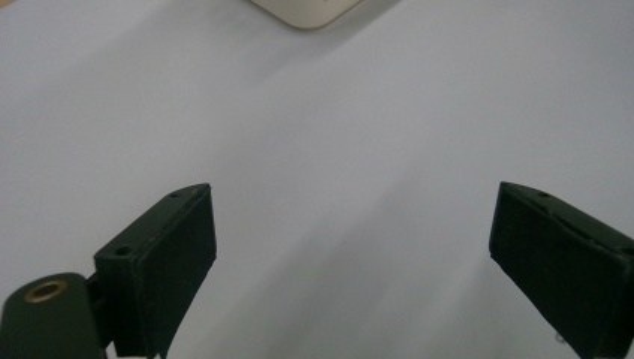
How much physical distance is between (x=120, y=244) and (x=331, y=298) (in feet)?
0.29

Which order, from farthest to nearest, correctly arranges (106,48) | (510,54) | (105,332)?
1. (106,48)
2. (510,54)
3. (105,332)

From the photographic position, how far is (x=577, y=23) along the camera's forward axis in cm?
19.6

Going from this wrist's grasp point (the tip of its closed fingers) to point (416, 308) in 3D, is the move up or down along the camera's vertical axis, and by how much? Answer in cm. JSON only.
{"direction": "down", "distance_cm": 4.3}

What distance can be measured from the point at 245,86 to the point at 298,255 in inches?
4.32

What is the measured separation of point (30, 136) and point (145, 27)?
10.5cm

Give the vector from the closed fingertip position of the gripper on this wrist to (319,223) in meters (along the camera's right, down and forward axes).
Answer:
(-0.009, 0.013, 0.035)

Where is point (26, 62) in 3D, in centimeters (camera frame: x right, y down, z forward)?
(-20.4, -8.2, 22.6)

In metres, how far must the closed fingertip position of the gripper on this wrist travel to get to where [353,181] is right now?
0.04

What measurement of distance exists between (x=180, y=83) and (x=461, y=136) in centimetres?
16.8

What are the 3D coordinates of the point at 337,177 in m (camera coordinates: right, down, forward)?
(0.010, -0.001, 0.160)

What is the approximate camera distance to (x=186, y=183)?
0.544ft

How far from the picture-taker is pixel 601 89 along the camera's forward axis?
171 millimetres

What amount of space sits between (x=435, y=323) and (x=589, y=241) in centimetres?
7.3

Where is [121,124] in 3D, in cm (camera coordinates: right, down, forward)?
(-11.5, -3.2, 19.0)

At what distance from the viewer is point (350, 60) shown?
0.20 m

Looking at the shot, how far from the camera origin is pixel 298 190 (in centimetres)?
15.8

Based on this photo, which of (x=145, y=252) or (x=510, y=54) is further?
(x=510, y=54)

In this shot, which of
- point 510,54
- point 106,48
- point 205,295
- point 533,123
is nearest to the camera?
point 205,295

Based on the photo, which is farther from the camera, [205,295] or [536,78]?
[536,78]

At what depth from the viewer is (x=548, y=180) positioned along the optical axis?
14.8cm

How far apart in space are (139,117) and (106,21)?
11.0cm

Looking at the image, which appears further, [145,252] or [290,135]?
[290,135]

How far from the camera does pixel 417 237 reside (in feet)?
0.46

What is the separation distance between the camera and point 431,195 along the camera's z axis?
0.493ft

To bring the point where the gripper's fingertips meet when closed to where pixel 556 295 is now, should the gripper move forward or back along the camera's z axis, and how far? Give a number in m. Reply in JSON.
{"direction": "back", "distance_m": 0.039}

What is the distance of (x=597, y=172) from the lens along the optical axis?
0.15m
